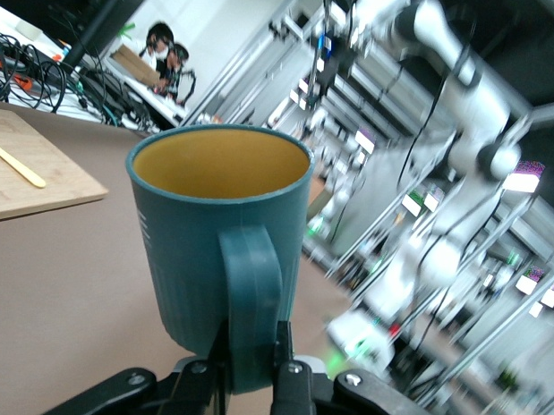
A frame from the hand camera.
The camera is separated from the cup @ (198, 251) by 13 cm.
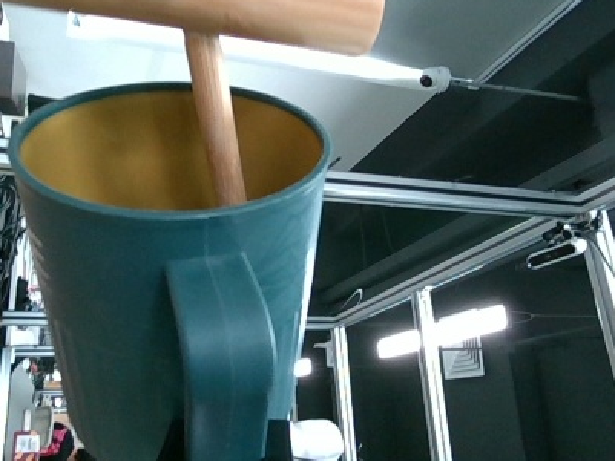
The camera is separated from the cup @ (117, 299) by 13 cm.
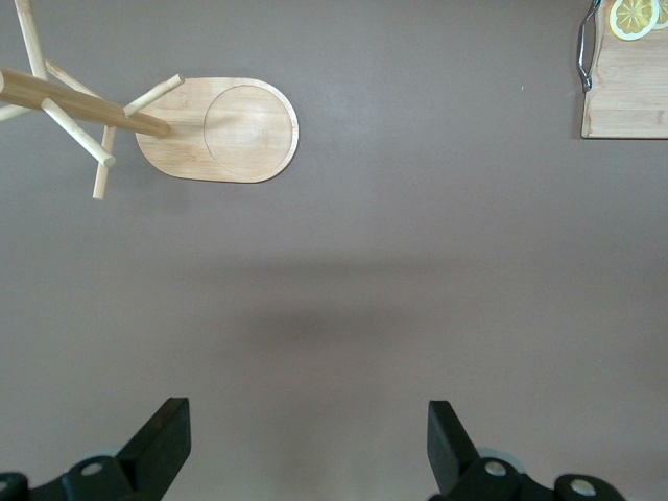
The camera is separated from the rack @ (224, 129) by 55 cm.
